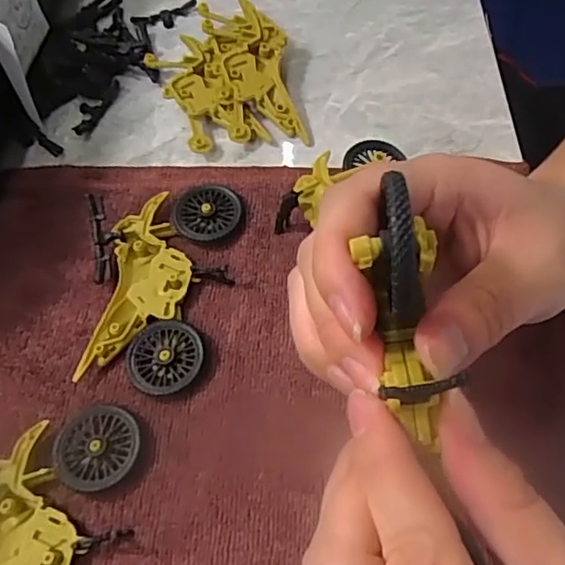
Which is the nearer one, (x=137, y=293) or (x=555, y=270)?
(x=555, y=270)

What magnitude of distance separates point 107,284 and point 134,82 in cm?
16.5

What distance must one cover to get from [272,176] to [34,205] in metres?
0.139

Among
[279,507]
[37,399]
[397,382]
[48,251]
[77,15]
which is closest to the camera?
[397,382]

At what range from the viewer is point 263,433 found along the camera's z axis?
10.74 inches

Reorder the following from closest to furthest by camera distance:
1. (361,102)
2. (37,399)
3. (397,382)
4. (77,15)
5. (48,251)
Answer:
1. (397,382)
2. (37,399)
3. (48,251)
4. (361,102)
5. (77,15)

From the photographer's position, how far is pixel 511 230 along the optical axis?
16.9 centimetres

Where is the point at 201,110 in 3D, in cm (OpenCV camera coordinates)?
(-5.0, -10.9, 36.8)

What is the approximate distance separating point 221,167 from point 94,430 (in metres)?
0.165

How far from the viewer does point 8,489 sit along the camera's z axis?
26.9 centimetres

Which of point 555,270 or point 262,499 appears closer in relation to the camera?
point 555,270

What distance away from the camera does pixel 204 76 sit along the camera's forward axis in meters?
0.392

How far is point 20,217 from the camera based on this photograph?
13.74 inches

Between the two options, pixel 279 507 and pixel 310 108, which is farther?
pixel 310 108

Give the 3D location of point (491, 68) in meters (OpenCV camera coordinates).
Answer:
(0.141, -0.144, 0.372)

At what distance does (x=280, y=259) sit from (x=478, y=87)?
0.595 ft

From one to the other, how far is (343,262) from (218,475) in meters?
0.154

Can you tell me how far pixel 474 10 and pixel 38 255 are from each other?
0.337 metres

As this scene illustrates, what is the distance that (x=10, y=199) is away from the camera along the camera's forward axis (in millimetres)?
353

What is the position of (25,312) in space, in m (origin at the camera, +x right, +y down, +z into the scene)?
(-0.132, 0.014, 0.319)

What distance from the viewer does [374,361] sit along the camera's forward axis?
155 mm

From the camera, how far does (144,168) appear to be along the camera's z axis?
1.196 feet

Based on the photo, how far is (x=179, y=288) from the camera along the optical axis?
1.015 ft
